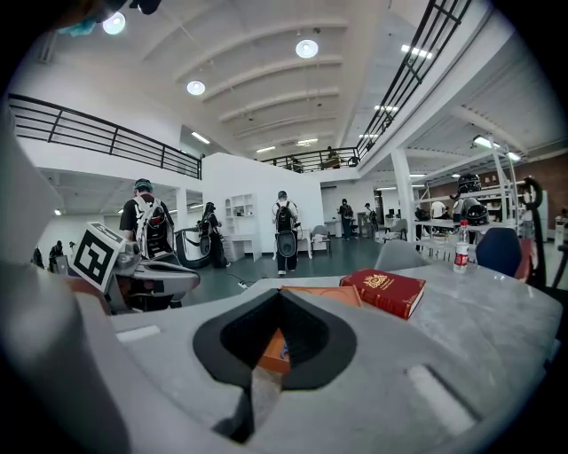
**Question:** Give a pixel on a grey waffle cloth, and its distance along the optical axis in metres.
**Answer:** not in view

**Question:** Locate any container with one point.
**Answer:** (324, 293)

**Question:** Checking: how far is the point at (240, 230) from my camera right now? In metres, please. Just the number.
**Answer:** 3.83

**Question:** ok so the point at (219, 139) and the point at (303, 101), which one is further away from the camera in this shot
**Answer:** point at (219, 139)

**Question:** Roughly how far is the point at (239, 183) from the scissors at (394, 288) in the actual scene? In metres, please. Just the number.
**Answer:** not visible

